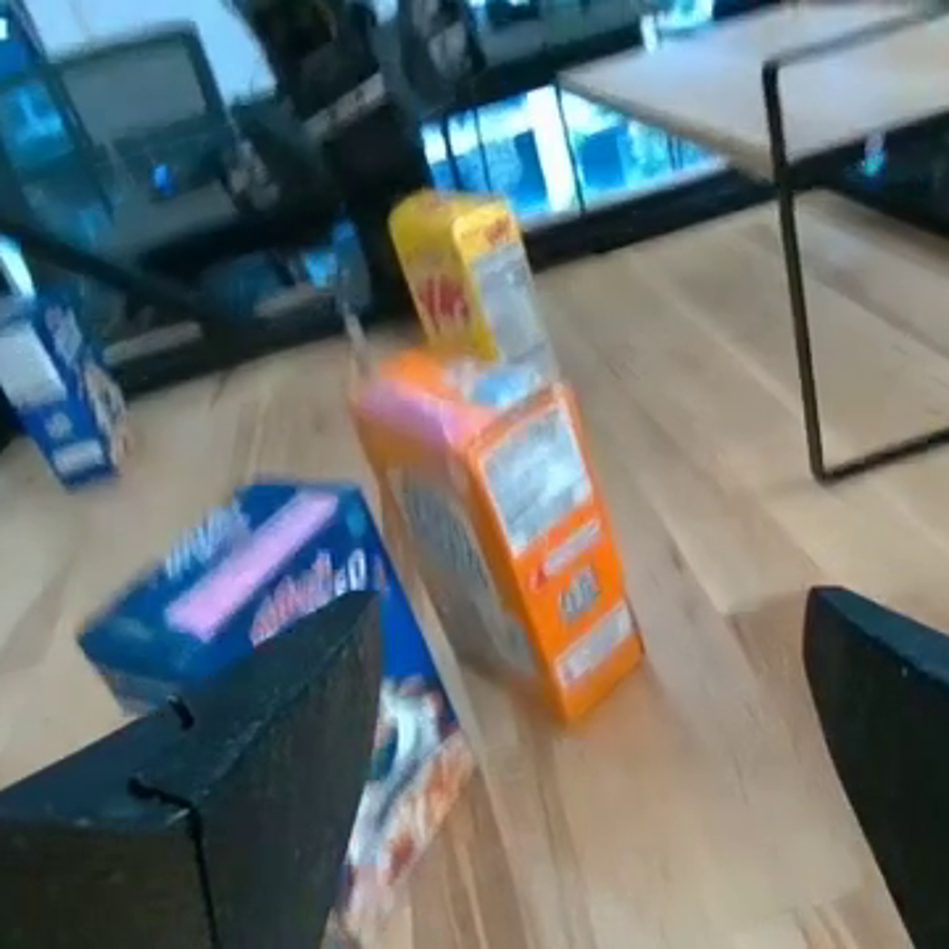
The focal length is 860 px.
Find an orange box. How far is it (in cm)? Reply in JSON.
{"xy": [467, 425], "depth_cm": 25.3}
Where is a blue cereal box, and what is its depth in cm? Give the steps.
Position in the image: (40, 354)
Edge pixels: (11, 299), (105, 476)
Apparent span = √((105 − 11)² + (476 − 299)²) = 200 px
True span ≈ 13.1 cm
Distance from the camera = focal length × true span ÷ apparent span = 860 × 13.1 ÷ 200 = 56.3 cm
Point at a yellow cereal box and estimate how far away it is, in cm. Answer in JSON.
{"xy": [457, 235], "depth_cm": 46.1}
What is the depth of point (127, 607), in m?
0.211
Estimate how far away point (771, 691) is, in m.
0.298
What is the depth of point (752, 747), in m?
0.281
